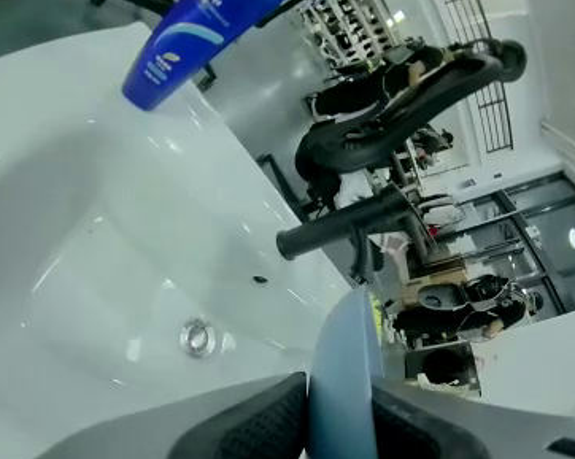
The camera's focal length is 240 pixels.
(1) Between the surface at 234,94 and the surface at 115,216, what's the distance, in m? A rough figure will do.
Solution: ~1.38 m
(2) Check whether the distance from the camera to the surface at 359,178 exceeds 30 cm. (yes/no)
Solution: yes
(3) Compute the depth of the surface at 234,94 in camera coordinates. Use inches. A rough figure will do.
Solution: ~54 in
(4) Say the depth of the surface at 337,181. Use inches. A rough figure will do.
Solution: ~29 in
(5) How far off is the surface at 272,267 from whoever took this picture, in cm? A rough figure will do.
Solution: ~33 cm
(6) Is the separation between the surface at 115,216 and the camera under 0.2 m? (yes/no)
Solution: no
